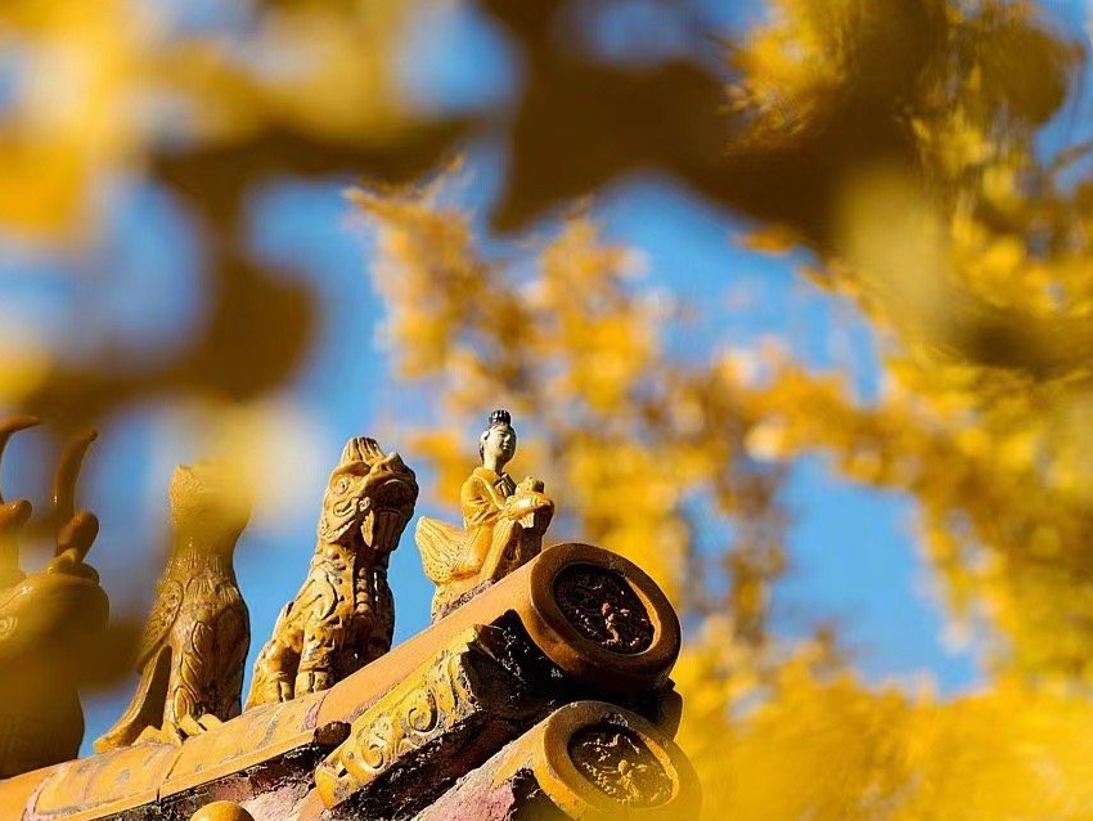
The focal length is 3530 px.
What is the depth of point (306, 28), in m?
2.118
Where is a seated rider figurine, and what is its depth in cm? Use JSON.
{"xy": [484, 523], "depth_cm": 369.9}
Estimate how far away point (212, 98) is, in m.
2.127
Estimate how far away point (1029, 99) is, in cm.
218.0
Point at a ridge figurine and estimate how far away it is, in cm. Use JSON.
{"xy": [190, 620], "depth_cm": 405.3}
